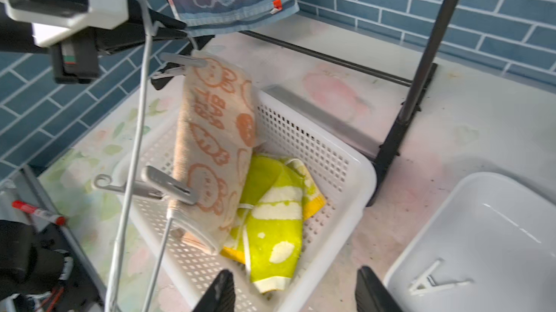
how far should the hand go to the side and up or down to be in front of the grey-white clothespin at pixel column 424, row 285
(Unit: mm) -> 181 mm right and 236 mm down to line up with the grey-white clothespin at pixel column 424, row 285.
How far ahead of your fingertips is the basket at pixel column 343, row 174, counting only the way the gripper faces in mm? -> About 258 mm, forward only.
Work out how far the grey-white clothespin at pixel column 424, row 285 is from the camera's viewpoint. (Unit: mm) -> 342 mm, roughly.
Relative to where the hand is now, is the basket left or right? -> Should be right.
